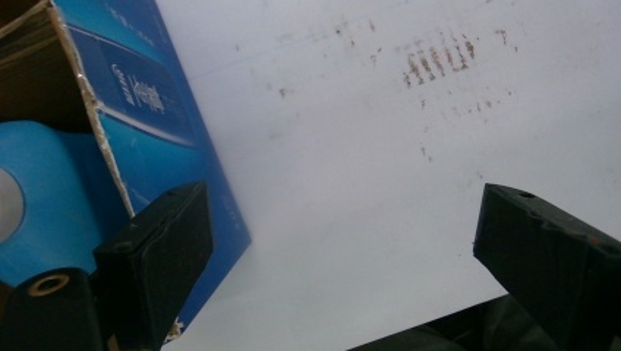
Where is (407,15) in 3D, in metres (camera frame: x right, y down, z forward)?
(0.092, -0.149, 0.293)

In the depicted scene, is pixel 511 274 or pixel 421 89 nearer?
pixel 511 274

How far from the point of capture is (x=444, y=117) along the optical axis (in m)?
0.300

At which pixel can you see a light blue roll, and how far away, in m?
(43, 196), 0.128 m

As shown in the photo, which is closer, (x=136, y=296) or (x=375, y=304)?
(x=136, y=296)

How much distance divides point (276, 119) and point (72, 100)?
0.508 ft

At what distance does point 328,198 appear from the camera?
0.993ft

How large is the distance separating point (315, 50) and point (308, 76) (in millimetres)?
25

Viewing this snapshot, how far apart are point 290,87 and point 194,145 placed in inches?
4.21

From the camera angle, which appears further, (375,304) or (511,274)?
(375,304)

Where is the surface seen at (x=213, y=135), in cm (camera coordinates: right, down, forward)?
(-9.0, -3.8, 29.7)

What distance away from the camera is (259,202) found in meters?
0.301

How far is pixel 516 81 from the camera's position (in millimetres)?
299

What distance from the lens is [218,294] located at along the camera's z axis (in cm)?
30.3

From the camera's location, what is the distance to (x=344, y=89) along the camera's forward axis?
0.297 meters

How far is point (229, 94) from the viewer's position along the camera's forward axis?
29.5 cm

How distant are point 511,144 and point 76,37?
34.1cm

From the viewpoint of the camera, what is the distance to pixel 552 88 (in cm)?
29.9
